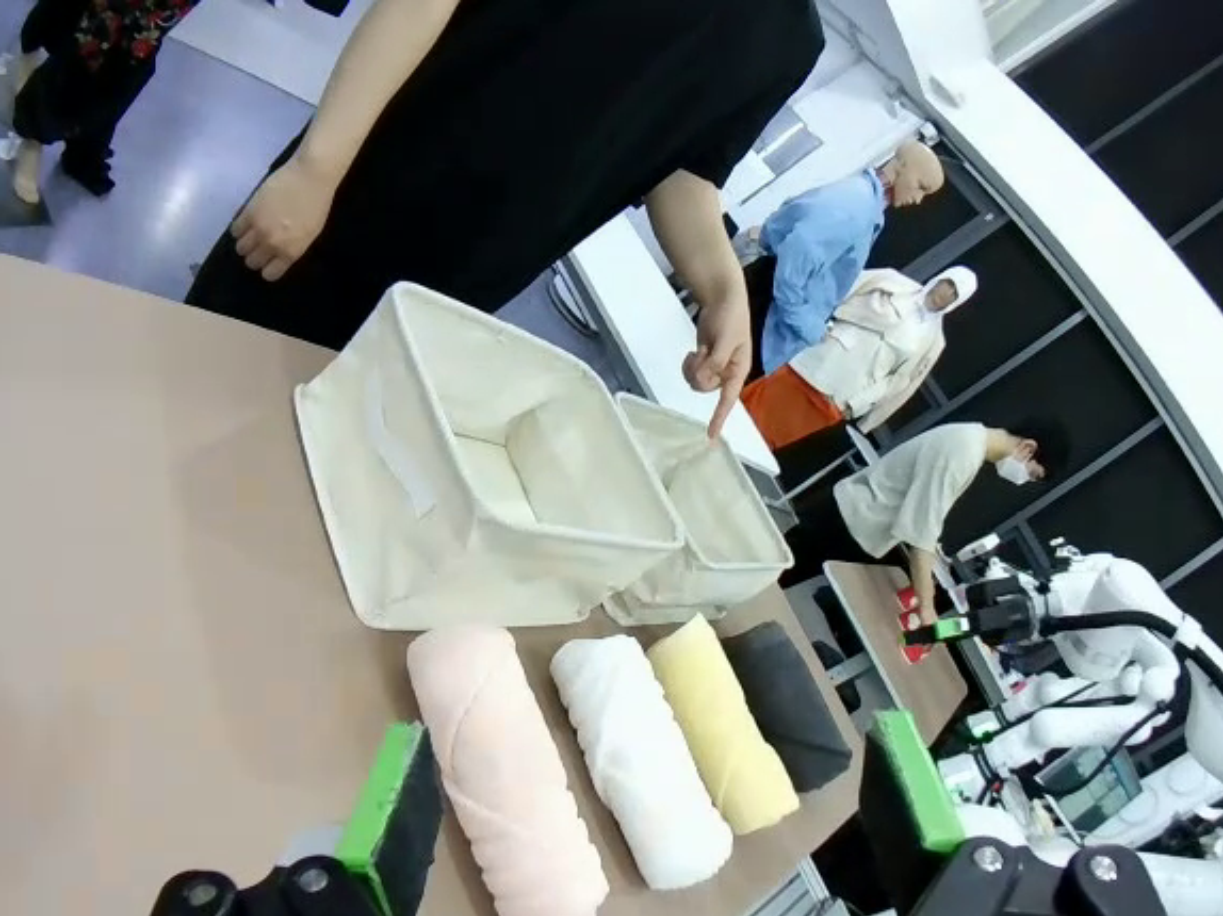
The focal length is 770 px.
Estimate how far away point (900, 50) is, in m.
3.23
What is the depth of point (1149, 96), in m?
3.16
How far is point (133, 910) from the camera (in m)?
0.27
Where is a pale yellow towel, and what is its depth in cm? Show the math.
Location: (742, 772)
Edge pixels: (671, 634), (770, 826)
Size in the image = √((770 - 671)² + (826 - 634)²) = 216 px
True size ≈ 20.8 cm
Distance from the camera = focal length · true size / size in the image = 770 · 20.8 / 216 = 74.1 cm
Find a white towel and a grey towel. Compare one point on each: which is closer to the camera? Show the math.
White towel: pixel (638, 757), depth ≈ 57.9 cm
Grey towel: pixel (791, 712), depth ≈ 86.7 cm
Comparison: 57.9 < 86.7
Closer: white towel
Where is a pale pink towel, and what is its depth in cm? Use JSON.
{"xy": [506, 787], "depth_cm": 45.0}
